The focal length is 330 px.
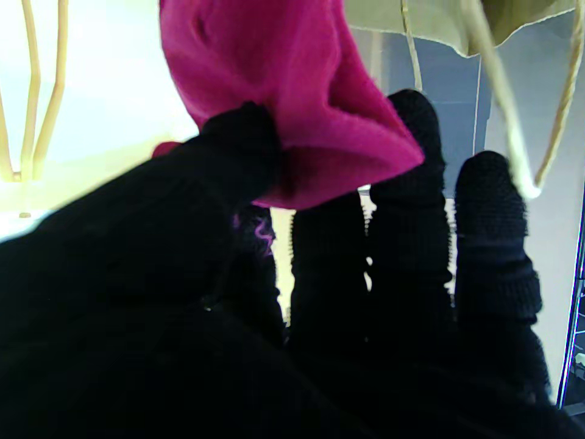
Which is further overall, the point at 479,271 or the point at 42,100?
the point at 42,100

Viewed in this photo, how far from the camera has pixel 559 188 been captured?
21.11 inches

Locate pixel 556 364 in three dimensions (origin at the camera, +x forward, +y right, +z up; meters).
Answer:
(0.612, 0.522, -0.289)

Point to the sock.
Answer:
(290, 91)

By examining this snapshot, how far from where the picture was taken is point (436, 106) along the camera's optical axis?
0.503 m

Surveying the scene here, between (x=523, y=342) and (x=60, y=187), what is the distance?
56.7 centimetres

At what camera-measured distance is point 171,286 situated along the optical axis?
6.5 centimetres

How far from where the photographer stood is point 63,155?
19.25 inches

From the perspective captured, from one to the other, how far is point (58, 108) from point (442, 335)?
1.836 feet

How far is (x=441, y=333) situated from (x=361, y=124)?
0.064 meters

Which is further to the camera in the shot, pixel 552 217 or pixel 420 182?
pixel 552 217

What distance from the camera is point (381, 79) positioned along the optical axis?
0.492 meters

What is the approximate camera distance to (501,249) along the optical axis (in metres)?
0.091

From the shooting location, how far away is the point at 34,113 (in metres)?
0.476

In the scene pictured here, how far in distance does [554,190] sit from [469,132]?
0.193m

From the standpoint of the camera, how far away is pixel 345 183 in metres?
0.097

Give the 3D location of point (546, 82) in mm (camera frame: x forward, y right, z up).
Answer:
(489, 406, 220)
